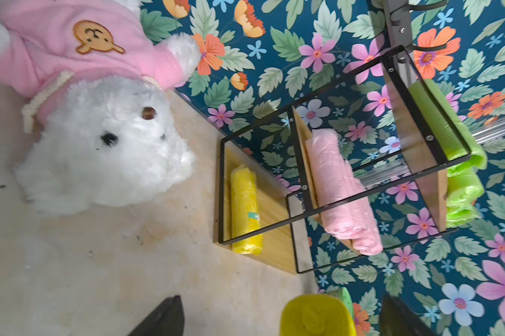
The separation between the fingertips and the yellow roll at [244, 205] measures 0.350 m.
The separation between the fingertips and the white plush bunny at [63, 43] measures 0.279 m.
